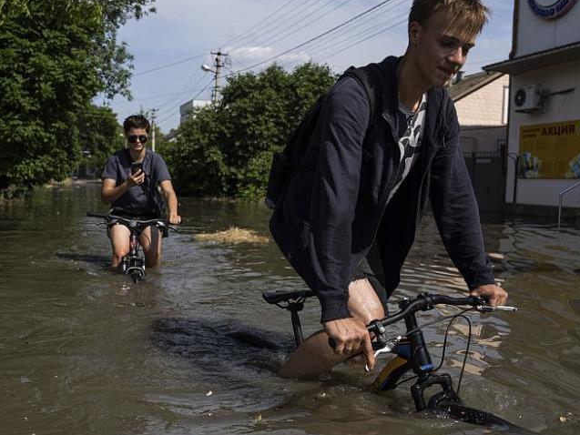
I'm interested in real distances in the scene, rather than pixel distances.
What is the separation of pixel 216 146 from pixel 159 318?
29.9m

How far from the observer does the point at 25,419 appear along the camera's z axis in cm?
295

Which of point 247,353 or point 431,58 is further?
point 247,353

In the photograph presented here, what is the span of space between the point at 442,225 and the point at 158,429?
1710 mm

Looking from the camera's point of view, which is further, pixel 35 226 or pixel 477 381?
pixel 35 226

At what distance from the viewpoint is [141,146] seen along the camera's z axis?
6.90 metres

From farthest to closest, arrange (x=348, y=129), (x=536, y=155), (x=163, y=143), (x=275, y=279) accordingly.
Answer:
1. (x=163, y=143)
2. (x=536, y=155)
3. (x=275, y=279)
4. (x=348, y=129)

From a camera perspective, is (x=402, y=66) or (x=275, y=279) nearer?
(x=402, y=66)

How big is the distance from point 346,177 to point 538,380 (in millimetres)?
1983

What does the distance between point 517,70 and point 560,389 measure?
1790 centimetres

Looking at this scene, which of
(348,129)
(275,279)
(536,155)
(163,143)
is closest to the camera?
(348,129)

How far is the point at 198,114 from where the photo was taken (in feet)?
119

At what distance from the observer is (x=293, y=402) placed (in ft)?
10.5

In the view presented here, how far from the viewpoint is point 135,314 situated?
5258 millimetres

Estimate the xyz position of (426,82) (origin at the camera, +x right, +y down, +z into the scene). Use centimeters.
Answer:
(61, -60, 278)

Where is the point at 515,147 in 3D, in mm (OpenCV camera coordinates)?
(7267, -2240, 20024)

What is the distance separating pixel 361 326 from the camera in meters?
2.46

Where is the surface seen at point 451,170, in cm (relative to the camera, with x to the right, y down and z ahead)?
(82, -24, 318)

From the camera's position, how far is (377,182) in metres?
2.84

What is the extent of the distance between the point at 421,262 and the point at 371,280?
18.1 ft

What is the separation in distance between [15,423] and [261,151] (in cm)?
3096

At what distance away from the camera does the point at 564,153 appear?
18.0 metres

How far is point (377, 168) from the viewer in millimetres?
2820
